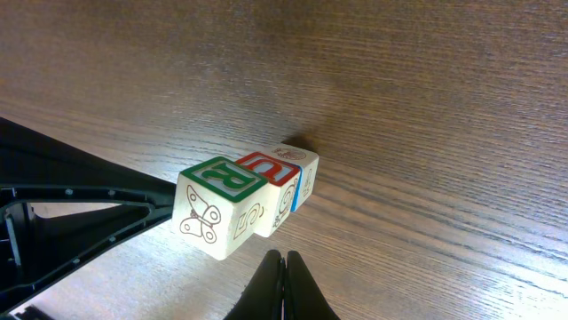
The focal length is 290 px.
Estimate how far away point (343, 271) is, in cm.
20.3
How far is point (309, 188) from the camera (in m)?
0.183
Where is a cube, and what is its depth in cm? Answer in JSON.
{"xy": [279, 172], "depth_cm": 14.7}
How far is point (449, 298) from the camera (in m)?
0.176
